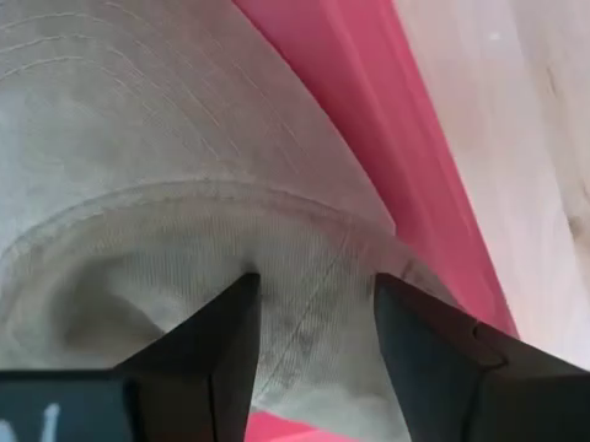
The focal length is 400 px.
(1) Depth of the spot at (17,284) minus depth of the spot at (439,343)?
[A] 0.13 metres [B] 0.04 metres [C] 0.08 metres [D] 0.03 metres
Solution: B
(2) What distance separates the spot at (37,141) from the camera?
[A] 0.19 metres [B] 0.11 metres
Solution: B
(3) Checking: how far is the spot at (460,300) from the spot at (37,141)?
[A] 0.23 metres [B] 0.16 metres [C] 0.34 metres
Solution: B
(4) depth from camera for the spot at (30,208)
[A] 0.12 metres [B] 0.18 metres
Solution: A
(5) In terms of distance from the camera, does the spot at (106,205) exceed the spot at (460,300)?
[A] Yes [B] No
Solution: B
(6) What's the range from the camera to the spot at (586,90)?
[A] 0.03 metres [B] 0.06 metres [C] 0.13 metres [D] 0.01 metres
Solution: C
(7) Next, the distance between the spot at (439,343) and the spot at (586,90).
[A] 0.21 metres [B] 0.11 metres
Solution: B
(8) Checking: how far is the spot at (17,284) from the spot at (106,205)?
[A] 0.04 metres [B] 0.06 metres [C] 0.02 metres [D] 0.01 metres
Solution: A
